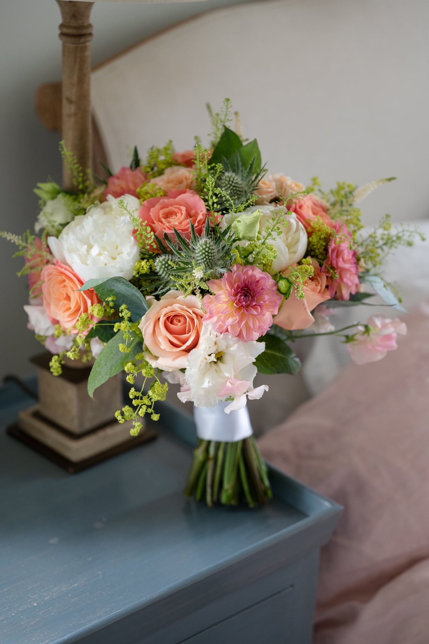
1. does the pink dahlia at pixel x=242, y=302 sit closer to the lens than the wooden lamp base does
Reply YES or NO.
YES
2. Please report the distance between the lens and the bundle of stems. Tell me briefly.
The depth is 818 millimetres.
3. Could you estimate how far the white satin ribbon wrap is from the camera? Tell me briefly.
I'd say 796 millimetres.
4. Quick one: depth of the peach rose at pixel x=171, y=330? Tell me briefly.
It's 665 millimetres away.
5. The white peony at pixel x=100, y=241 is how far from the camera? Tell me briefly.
About 695 millimetres from the camera.
